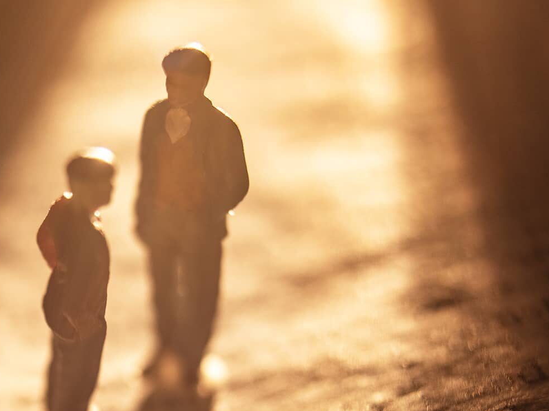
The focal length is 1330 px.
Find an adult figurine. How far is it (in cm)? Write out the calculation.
Position in the image: (187, 206)
Edge pixels: (185, 381), (192, 42)
Size in pixels = √((192 - 185)² + (381 - 42)²) = 339 px
Physical size ≈ 2.1 cm
Depth = focal length · physical size / size in pixels = 1330 · 2.1 / 339 = 8.2 cm
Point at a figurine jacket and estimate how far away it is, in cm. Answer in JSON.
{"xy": [194, 171], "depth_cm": 8.1}
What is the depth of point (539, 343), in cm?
8.5
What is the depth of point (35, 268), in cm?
10.3
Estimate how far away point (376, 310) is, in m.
0.094
